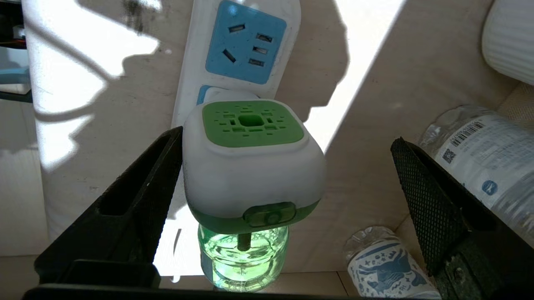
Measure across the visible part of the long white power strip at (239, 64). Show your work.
Actual size ≈ 5.9 cm
Edge pixels: (184, 54), (283, 72)
Size in the image = sqrt((283 - 184)^2 + (72 - 54)^2) = 101 px
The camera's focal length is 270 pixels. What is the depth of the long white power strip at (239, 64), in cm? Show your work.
Distance = focal length * actual size / size in the image = 270 * 5.9 / 101 = 15.8 cm
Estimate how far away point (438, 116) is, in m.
0.24
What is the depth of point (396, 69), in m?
0.20
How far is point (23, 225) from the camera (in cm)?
121.4
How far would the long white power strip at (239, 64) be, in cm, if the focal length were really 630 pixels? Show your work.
Distance = focal length * actual size / size in the image = 630 * 5.9 / 101 = 36.8 cm
